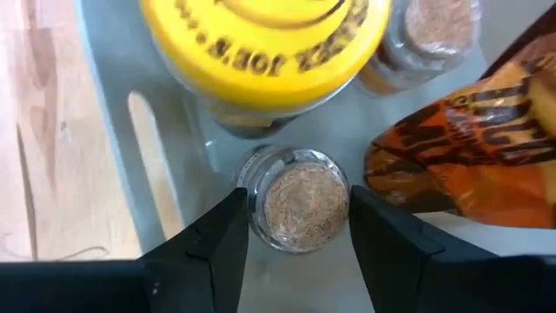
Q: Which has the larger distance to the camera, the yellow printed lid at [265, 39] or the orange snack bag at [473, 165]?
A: orange snack bag
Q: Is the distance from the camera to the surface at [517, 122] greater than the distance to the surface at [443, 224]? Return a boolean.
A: False
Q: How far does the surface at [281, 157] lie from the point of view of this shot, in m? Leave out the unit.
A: 0.106
